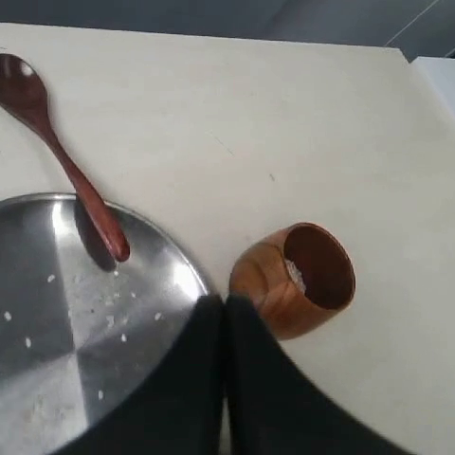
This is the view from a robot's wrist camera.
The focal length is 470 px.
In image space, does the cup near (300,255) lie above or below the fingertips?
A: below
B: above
B
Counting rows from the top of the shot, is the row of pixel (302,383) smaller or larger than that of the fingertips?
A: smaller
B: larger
B
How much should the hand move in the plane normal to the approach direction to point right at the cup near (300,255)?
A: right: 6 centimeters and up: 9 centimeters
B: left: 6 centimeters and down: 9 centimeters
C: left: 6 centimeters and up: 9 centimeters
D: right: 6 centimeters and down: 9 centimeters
D
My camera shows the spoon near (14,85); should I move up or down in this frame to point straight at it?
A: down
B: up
B
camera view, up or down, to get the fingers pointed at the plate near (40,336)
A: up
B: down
B
